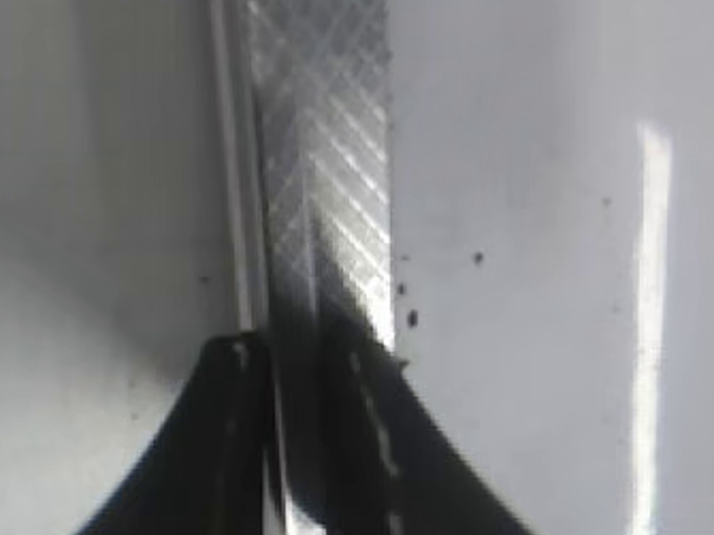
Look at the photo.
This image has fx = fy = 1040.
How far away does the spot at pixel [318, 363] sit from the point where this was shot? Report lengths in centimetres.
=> approximately 11.2 cm
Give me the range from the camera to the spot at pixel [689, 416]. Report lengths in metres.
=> approximately 0.148 m
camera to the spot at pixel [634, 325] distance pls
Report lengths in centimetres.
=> approximately 13.9 cm
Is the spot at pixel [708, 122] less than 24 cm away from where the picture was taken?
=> yes
